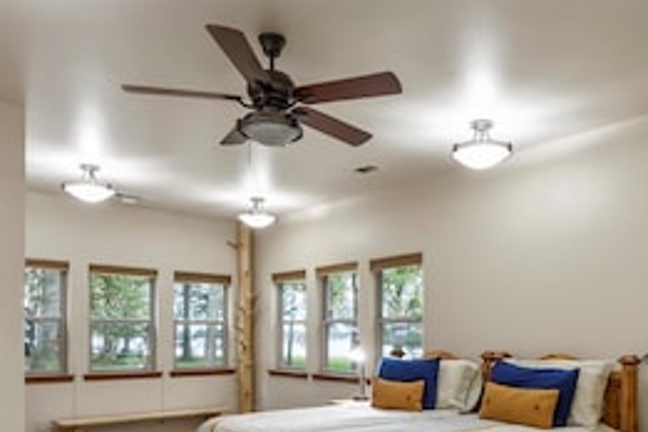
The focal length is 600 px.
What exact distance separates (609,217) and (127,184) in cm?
441

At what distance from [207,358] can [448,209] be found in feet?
12.4

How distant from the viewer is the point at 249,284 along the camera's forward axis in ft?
25.2

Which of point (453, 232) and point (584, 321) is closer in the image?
point (584, 321)

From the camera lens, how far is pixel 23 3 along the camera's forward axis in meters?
2.99

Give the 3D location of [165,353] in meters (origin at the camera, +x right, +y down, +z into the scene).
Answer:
(-1.83, 1.68, 7.08)

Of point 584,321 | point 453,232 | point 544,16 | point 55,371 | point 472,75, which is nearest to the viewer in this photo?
point 544,16

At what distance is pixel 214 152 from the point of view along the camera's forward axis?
16.6 feet

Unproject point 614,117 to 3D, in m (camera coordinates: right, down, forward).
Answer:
(1.98, -0.62, 4.06)

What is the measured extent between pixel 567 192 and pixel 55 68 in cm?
342

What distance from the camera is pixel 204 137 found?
15.4ft

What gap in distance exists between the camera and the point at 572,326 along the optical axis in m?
4.22

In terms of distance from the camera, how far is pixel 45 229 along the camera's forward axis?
6.68 meters

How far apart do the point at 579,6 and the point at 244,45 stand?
4.87 feet

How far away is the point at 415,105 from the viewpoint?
12.9ft

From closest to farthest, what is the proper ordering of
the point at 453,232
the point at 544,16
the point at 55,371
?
the point at 544,16 → the point at 453,232 → the point at 55,371

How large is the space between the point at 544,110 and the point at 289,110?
182cm

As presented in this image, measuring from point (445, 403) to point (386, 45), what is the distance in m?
2.71

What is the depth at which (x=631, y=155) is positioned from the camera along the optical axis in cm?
406

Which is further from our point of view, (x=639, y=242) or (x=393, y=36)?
(x=639, y=242)

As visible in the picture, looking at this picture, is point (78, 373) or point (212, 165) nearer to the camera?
point (212, 165)

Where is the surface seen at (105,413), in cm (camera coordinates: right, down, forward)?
(-236, 222, 654)

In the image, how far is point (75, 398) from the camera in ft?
21.1
